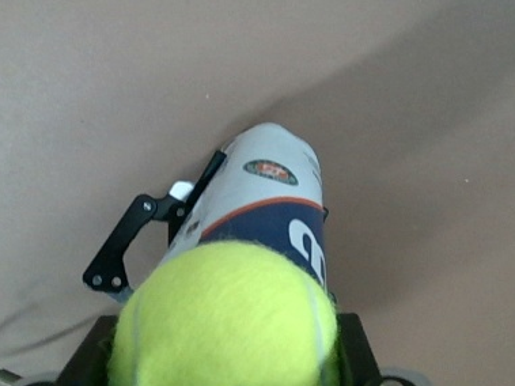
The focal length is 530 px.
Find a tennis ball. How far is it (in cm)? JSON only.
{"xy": [224, 378], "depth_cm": 11.9}
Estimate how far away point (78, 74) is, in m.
0.377
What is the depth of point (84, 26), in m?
0.367
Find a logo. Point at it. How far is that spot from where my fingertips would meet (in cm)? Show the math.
Where the fingertips would meet: at (228, 335), depth ≈ 16.4 cm
Logo: at (267, 169), depth ≈ 27.4 cm
Ahead = object depth - fingertip depth = 27.4 - 16.4 = 11.0 cm
Right of the fingertips ≈ 1.3 cm
Down from the fingertips ≈ -4.6 cm
Straight-line distance = √(ahead² + right² + down²) = √(11.0² + 1.3² + (-4.6)²) = 12.0 cm
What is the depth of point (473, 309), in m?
0.430
